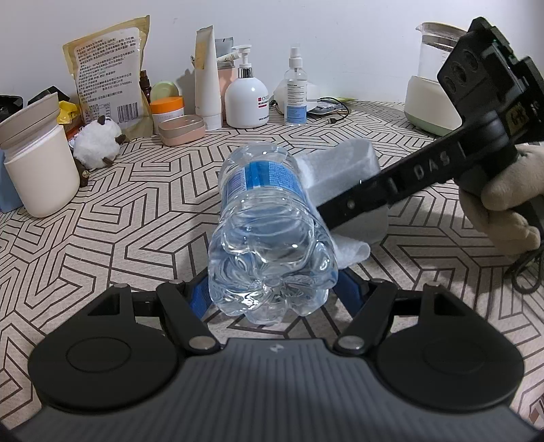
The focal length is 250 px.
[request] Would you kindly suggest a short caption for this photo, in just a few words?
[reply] Robot gripper at a clear plastic bottle
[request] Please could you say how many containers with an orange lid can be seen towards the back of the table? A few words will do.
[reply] Just one container
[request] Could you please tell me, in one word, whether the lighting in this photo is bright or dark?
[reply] Bright
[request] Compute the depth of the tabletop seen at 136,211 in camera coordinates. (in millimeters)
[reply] 233mm
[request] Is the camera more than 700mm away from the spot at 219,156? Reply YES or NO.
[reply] NO
